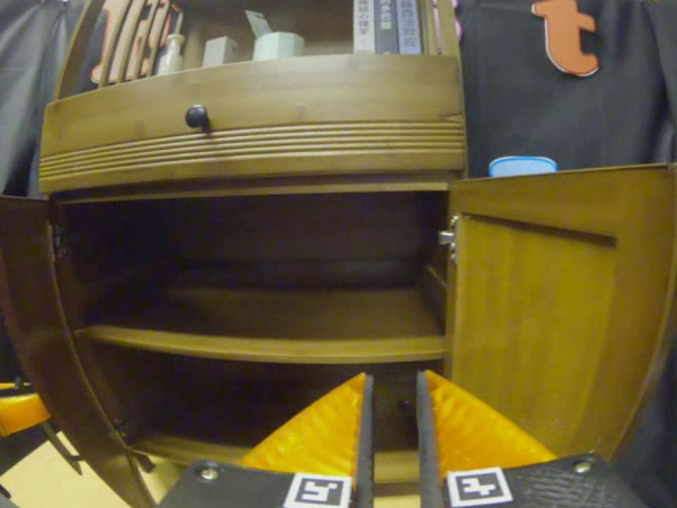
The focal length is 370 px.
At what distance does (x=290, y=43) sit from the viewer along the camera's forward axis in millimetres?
453

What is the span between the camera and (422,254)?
0.674 meters

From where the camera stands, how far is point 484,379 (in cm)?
29.8

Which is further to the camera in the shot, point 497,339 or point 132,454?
point 132,454

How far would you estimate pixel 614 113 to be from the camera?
642mm

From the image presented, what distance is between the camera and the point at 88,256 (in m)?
0.480

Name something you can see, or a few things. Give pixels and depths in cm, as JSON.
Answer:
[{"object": "inner shelf", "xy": [275, 336], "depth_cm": 49.5}, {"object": "dark knob", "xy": [197, 116], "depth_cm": 32.2}, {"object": "brown wooden shoe cabinet", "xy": [250, 123], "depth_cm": 33.5}]

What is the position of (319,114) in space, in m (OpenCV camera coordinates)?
(-0.022, -0.154, 0.332)

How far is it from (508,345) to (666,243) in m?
0.176

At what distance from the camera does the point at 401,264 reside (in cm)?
73.7

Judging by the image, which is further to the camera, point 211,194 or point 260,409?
point 260,409

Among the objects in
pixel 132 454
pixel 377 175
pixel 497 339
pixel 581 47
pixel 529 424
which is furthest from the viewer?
pixel 581 47

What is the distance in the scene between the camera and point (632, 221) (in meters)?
0.119

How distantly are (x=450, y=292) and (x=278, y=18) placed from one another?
2.455 ft

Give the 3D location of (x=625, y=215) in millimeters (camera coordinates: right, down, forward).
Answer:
(126, -17, 123)

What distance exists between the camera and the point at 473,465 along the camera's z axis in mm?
77

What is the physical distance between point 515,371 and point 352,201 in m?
0.546

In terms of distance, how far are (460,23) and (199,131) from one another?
2.441 feet
